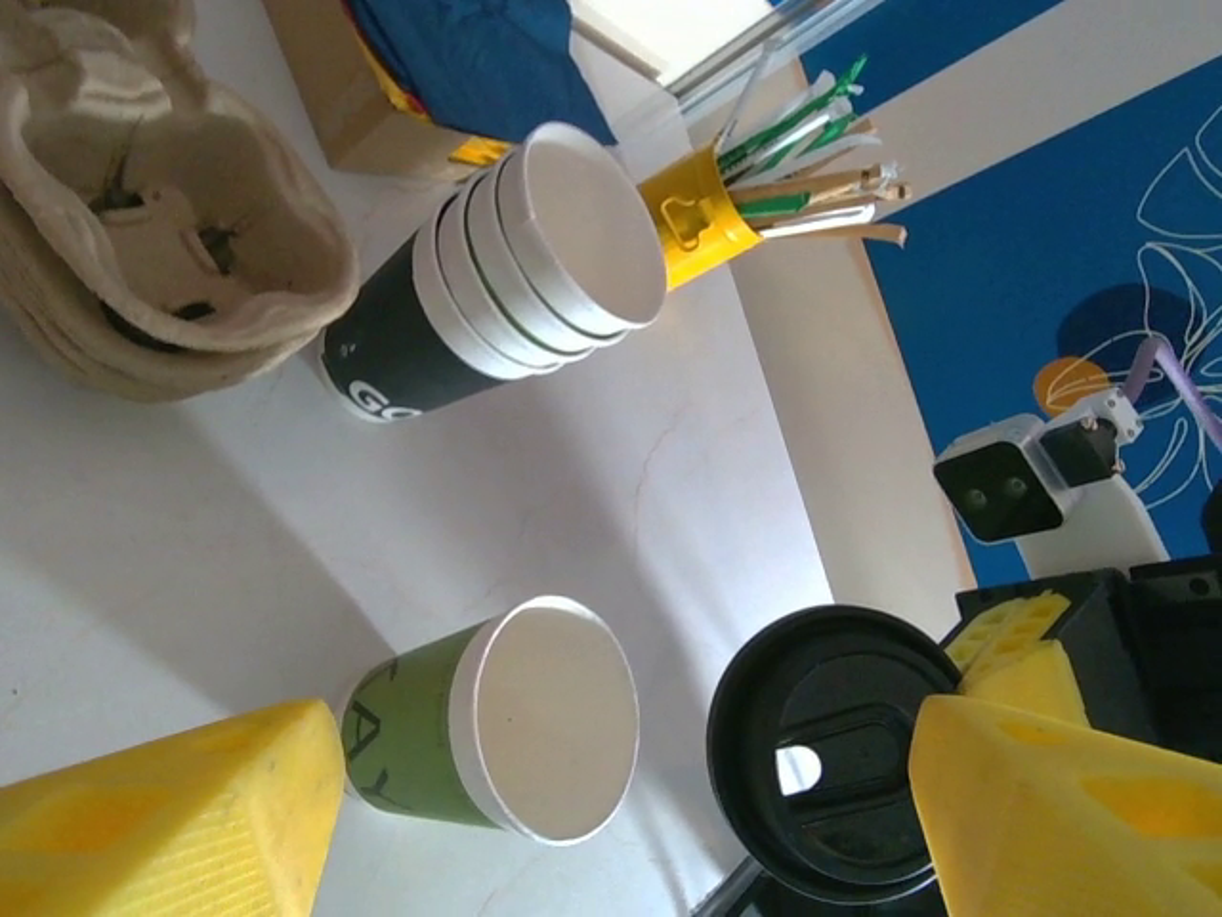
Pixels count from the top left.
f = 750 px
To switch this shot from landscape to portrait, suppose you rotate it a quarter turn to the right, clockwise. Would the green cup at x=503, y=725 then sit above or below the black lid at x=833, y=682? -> above
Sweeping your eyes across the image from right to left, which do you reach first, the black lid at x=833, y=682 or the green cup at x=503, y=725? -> the black lid
